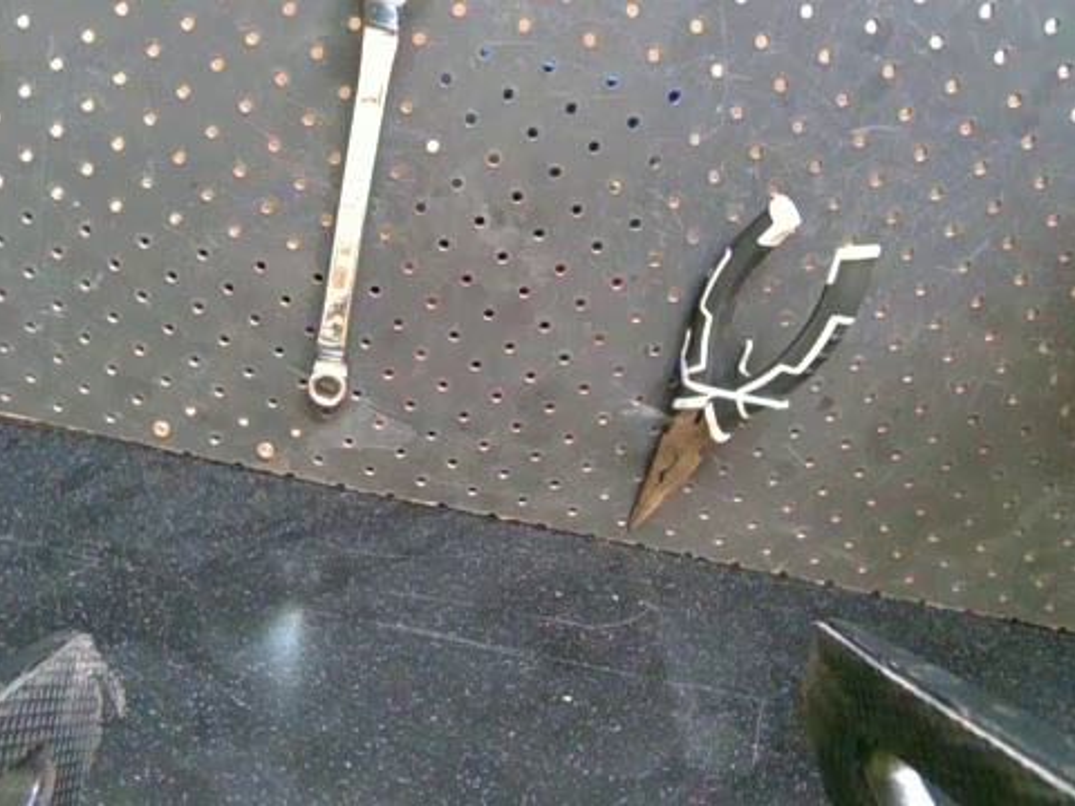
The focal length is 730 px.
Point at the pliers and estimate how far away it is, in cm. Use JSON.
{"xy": [728, 392], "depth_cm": 31.1}
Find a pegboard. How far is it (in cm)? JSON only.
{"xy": [36, 182], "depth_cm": 31.5}
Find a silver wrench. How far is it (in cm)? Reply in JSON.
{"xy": [375, 32], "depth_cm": 27.3}
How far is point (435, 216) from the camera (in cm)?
31.3
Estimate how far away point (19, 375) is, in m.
0.355
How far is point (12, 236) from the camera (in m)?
0.326
